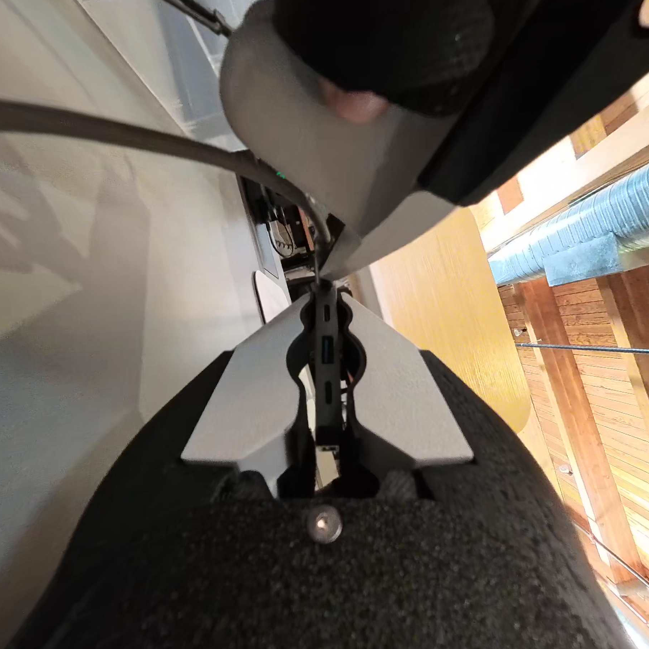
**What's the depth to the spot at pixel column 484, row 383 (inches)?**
14.4 inches

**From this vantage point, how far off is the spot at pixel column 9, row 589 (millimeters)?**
68 millimeters

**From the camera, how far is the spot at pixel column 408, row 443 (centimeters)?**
6.6 centimeters

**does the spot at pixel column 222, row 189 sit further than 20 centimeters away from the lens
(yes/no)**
yes

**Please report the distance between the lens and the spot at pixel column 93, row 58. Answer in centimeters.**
15.6 centimeters

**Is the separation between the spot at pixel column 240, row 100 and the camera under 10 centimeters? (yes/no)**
yes

